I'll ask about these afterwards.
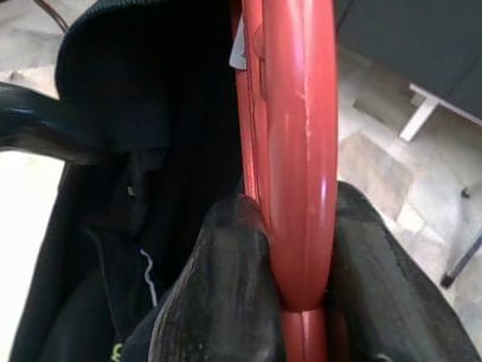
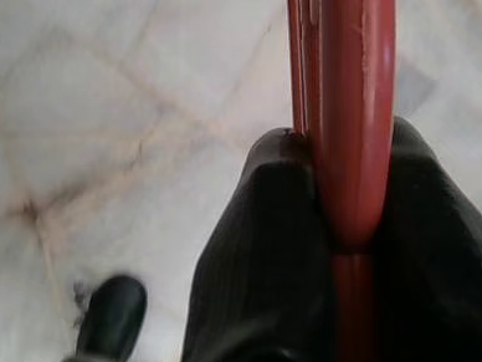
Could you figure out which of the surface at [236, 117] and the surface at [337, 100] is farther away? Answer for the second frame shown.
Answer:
the surface at [236, 117]
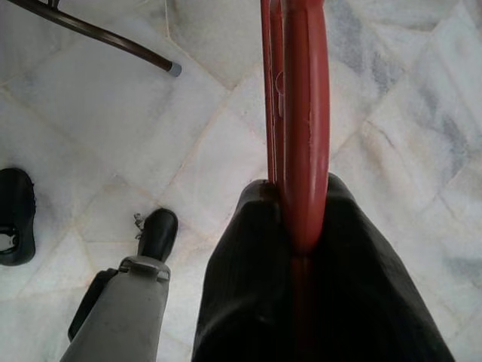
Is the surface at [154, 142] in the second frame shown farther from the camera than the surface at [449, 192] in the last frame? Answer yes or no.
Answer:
no
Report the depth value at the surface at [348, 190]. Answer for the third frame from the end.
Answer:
8.3 cm
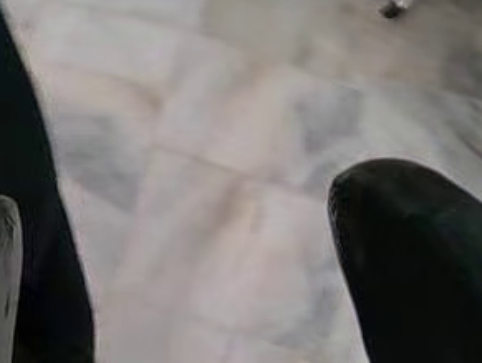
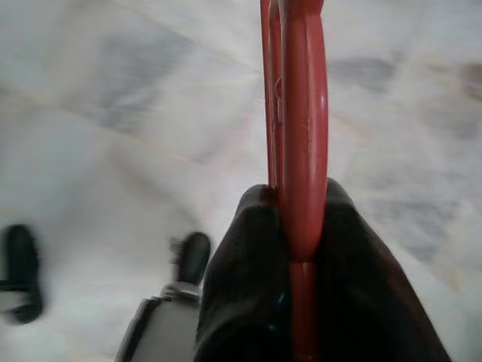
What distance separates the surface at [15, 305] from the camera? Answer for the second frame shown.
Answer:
63.5 cm
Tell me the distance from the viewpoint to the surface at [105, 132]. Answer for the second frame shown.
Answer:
65.1 cm
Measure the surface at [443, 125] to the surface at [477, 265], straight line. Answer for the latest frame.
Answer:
40.7 cm
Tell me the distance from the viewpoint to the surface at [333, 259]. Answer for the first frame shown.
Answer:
6.9 cm
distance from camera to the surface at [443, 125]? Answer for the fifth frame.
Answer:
80.4 cm
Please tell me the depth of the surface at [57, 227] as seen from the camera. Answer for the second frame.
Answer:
64.2 cm
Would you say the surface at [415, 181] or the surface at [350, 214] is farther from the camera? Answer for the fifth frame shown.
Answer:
the surface at [415, 181]
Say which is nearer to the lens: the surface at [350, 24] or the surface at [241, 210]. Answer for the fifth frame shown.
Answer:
the surface at [241, 210]
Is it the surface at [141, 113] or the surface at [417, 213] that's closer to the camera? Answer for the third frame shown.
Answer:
the surface at [141, 113]
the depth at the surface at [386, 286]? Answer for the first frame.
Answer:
6.2 cm
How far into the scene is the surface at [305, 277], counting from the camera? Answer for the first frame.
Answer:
6.5 cm
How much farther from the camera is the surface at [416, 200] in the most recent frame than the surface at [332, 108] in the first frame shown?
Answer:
73.1 cm
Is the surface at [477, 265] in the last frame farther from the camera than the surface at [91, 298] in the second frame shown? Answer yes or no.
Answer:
yes
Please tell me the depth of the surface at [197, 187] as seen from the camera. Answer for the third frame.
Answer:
66.5 cm
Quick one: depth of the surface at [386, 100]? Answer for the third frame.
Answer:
73.0 cm
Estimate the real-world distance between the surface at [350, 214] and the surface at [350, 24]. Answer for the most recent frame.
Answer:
81.8 cm
